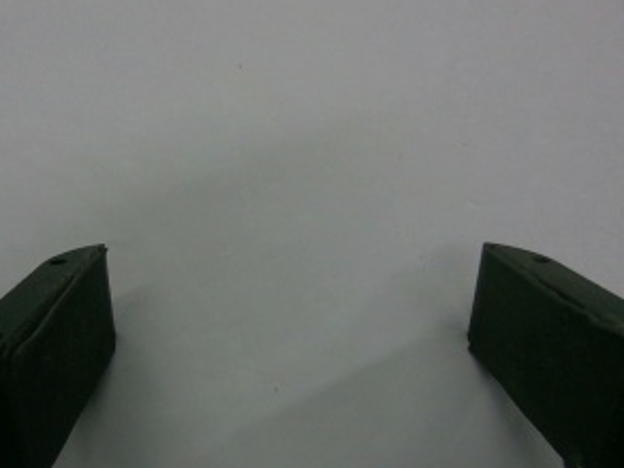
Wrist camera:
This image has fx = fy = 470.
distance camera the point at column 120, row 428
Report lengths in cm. Around 9.2 centimeters.
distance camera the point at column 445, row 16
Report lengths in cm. Around 17.0 centimeters.
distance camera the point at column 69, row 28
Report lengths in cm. Around 14.7 centimeters.
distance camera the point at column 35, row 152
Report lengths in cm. Around 12.1 centimeters.
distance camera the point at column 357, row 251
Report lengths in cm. Around 11.8 centimeters.
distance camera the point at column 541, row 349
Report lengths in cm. Around 7.6 centimeters.
